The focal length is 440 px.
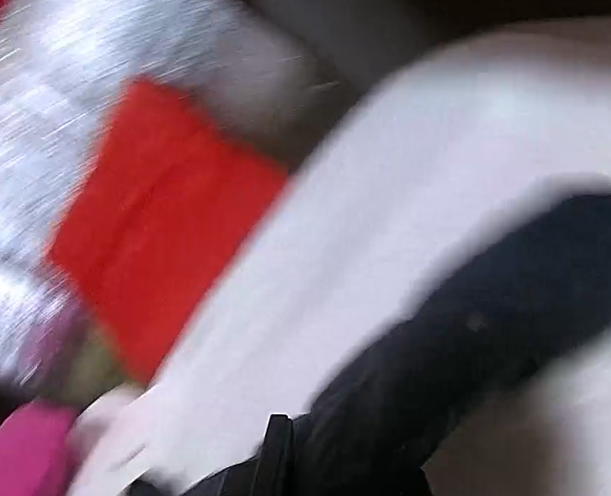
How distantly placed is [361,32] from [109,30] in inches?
16.78

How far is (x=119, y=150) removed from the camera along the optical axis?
0.69m

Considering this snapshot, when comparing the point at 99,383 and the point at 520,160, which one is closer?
the point at 520,160

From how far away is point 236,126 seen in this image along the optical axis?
2.433 ft

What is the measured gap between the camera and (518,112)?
0.28 m

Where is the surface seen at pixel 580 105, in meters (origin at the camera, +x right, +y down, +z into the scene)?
(0.171, -0.097, 0.231)

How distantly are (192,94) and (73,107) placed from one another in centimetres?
21.4

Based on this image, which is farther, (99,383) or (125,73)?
(99,383)

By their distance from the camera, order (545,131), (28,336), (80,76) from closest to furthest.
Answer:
(545,131), (80,76), (28,336)

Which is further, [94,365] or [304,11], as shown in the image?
[94,365]

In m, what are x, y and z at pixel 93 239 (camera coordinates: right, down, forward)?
(-0.369, -0.024, 0.711)

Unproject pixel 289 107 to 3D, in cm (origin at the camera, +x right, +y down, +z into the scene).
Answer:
(-2.8, -24.5, 74.5)

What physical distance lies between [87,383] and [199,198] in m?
0.55

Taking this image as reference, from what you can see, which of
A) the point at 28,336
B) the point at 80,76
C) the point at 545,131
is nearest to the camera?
the point at 545,131

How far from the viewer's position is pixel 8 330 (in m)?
0.78

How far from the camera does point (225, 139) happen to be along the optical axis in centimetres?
66.9

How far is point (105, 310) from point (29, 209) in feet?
0.82

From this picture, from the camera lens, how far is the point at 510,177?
0.25 m

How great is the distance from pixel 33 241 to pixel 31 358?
27.3 centimetres

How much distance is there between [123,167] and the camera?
68.6 cm

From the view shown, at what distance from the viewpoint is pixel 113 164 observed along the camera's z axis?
0.69 meters

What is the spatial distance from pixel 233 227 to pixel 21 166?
0.45 m

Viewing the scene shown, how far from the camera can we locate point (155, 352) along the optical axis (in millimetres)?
644
